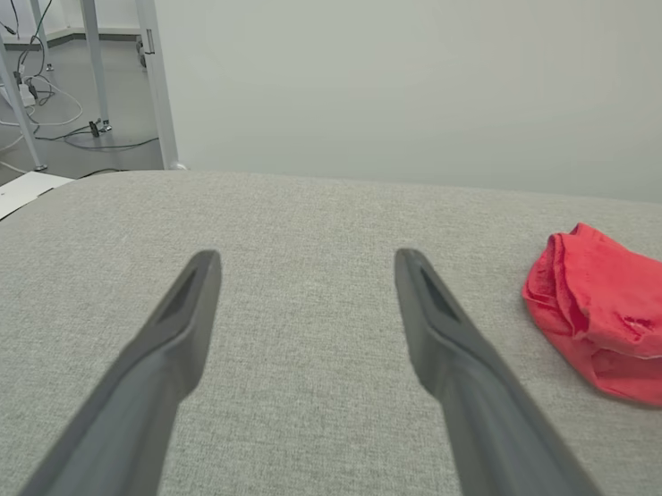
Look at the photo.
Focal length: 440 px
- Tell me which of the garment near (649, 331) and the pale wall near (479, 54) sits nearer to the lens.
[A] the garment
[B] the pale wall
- [A]
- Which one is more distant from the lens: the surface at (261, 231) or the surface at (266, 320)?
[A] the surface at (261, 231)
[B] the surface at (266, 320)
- [A]
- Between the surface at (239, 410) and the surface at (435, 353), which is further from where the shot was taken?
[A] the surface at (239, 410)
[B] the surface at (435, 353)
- [A]
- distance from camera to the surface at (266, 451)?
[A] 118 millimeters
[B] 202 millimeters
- [B]
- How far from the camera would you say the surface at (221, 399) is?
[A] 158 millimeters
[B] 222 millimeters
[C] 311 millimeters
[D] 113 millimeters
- [B]
